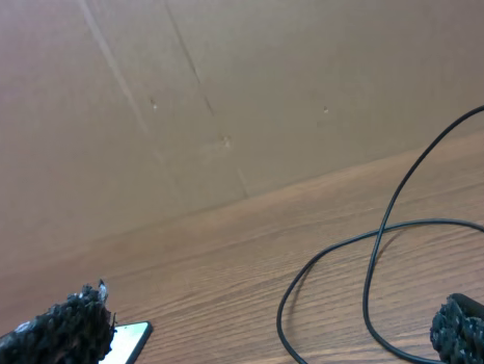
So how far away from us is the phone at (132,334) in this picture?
0.402 m
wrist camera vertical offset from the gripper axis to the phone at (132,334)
0.258 m down
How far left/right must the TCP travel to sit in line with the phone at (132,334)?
0.179 m to the left
